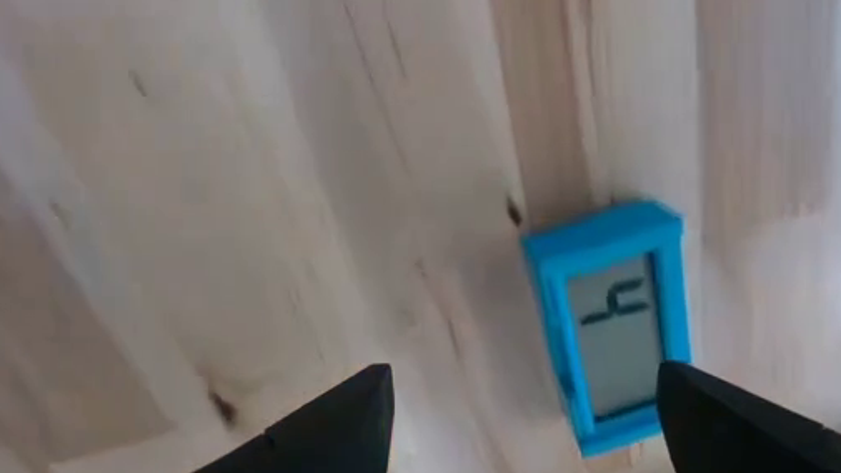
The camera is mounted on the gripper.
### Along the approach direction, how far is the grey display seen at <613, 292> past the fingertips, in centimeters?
2.4 cm.

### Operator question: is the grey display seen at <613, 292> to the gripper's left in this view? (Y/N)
N.

